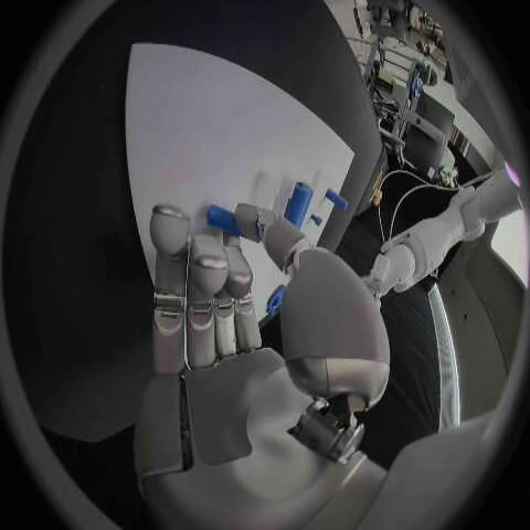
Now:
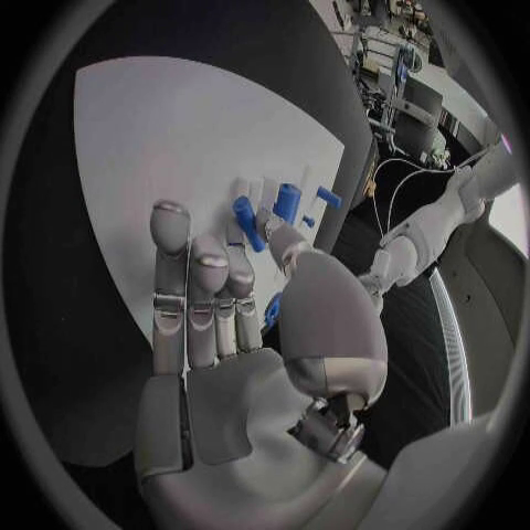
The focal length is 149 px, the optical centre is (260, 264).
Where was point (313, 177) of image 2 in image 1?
[323, 179]
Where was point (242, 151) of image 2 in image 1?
[266, 149]
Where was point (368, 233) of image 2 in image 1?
[370, 239]
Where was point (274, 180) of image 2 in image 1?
[291, 178]
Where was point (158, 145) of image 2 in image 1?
[199, 132]
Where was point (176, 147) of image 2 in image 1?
[213, 136]
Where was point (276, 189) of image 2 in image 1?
[292, 186]
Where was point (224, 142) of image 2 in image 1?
[253, 139]
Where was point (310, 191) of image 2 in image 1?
[320, 192]
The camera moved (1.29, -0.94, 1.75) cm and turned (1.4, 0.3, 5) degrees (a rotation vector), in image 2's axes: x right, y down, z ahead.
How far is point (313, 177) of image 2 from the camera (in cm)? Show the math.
Match in image 1: (323, 179)
Lens distortion: too large to triangulate
Depth by eye ≈ 21.3 cm
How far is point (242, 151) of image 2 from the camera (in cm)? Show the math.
Match in image 1: (266, 149)
Lens distortion: too large to triangulate
Depth by eye ≈ 11.3 cm
